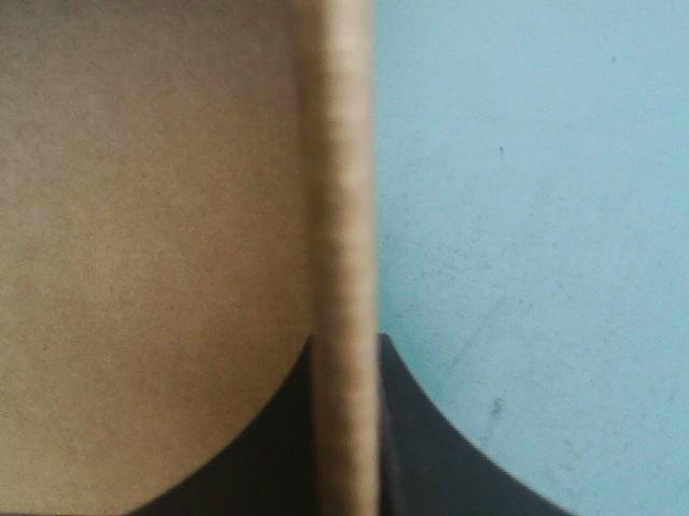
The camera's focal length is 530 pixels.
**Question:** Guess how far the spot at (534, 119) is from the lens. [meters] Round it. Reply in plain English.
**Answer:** Roughly 0.31 metres from the viewpoint.

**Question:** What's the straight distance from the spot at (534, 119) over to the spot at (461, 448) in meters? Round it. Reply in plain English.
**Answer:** approx 0.27 metres

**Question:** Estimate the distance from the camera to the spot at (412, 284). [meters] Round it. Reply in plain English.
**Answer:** Its depth is about 0.30 metres.

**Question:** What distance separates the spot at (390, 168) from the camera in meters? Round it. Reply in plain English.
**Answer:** Looks like 0.31 metres.

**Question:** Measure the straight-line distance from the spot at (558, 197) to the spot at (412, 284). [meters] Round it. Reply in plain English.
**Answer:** That's roughly 0.10 metres.

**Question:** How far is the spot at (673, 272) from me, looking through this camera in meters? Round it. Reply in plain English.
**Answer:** It's about 0.29 metres away.

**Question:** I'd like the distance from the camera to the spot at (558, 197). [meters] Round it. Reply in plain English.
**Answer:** Roughly 0.30 metres.

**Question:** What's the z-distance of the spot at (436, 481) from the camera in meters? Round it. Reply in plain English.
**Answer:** The camera is 0.07 metres from the spot at (436, 481).

